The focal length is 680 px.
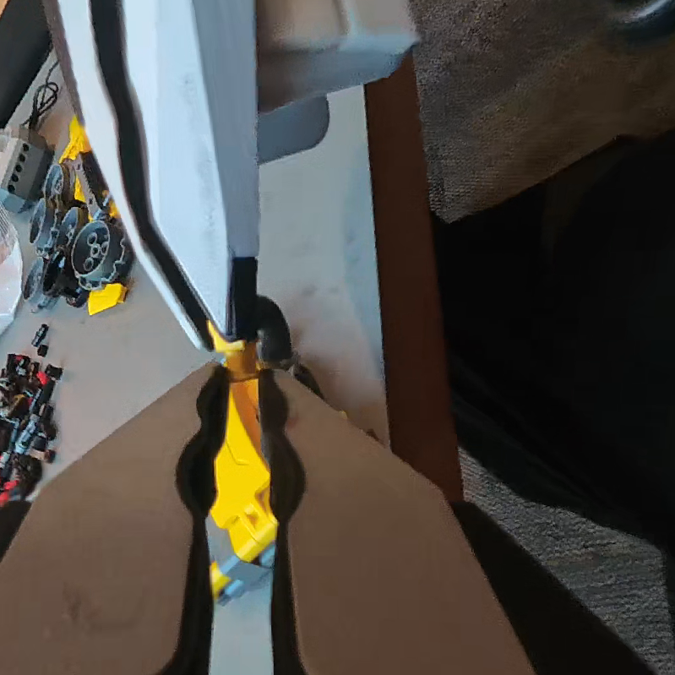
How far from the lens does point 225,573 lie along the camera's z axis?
7.49 inches

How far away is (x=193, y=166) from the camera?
12.1 centimetres

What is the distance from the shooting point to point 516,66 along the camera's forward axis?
120.2 cm

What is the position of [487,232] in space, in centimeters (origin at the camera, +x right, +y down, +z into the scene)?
(6.6, -4.5, 34.2)

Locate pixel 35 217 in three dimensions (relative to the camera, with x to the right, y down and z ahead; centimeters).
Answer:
(-19.8, -7.6, 43.2)

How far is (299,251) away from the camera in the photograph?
246mm

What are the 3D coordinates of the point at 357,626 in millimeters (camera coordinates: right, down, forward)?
(2, 33, 74)

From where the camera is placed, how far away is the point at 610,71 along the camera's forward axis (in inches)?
42.09

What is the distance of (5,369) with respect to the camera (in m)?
0.436

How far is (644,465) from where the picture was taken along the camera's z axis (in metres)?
0.258

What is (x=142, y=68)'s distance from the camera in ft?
0.403

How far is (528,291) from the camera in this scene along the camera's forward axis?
30.4 cm
